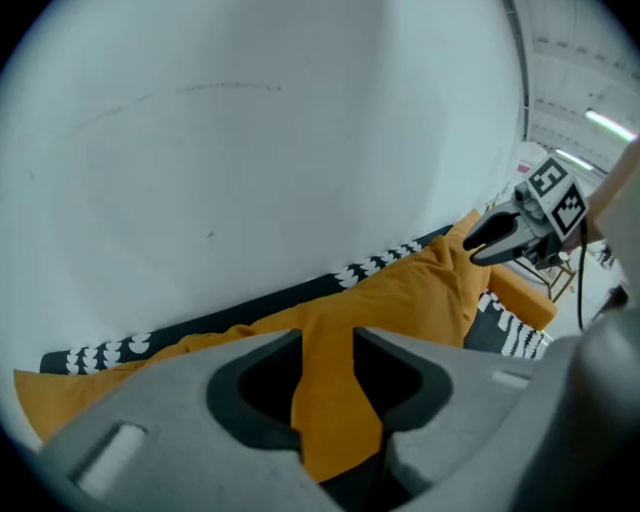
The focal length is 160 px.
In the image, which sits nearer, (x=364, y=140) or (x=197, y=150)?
(x=197, y=150)

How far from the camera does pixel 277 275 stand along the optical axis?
27.3 cm

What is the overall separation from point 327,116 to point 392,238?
316 millimetres

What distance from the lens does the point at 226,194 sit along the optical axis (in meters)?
0.175

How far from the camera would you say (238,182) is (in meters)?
0.174

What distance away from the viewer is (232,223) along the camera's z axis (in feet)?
0.642

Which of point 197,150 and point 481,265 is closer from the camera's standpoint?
point 197,150

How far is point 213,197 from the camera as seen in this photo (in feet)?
0.551

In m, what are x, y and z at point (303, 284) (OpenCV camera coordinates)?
(-0.031, 0.053, 0.301)

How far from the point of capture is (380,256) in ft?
1.259

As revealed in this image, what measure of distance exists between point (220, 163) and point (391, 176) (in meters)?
0.295

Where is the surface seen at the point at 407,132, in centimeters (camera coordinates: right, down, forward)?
(16.7, -24.3, 24.7)

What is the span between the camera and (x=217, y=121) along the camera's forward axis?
12.8 centimetres

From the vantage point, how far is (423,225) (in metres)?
0.445

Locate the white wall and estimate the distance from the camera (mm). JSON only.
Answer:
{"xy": [253, 140], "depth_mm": 157}

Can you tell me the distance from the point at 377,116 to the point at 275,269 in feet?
1.003

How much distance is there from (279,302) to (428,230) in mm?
512

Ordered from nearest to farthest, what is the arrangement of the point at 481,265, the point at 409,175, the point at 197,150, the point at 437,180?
the point at 197,150
the point at 481,265
the point at 409,175
the point at 437,180
